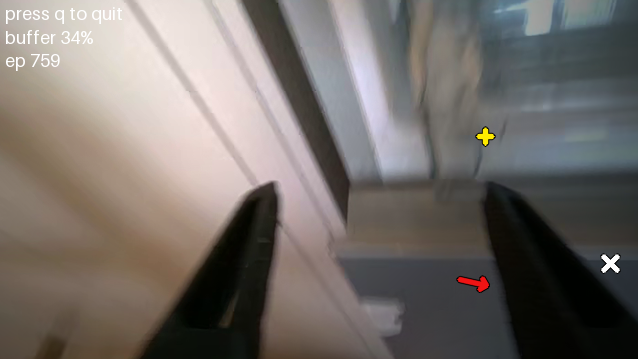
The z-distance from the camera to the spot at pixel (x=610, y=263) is 11 inches.
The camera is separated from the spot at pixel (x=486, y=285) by 13 inches.
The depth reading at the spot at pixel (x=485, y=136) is 12 inches.
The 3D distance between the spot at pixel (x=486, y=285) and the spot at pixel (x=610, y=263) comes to 3 inches.
